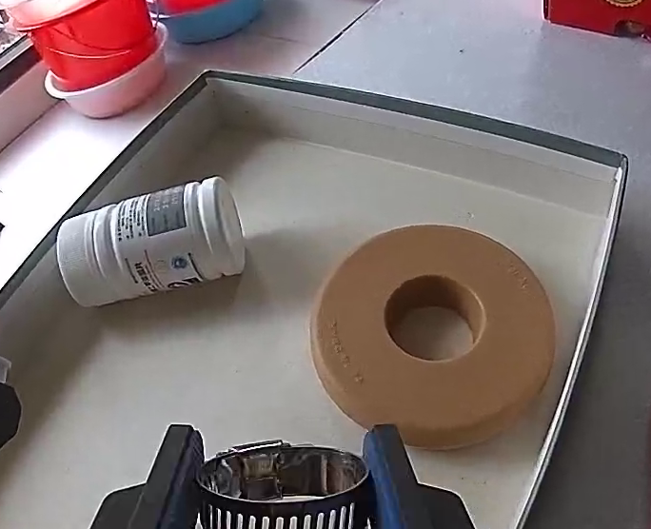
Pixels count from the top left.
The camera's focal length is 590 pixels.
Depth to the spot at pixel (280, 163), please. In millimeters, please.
276
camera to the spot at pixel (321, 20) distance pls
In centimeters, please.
141.3
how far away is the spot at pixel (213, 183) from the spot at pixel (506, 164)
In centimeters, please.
12.1
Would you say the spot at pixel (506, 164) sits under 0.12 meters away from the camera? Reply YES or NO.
NO
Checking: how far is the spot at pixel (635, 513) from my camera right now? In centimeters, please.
15.9
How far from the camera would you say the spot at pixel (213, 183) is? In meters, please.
0.213
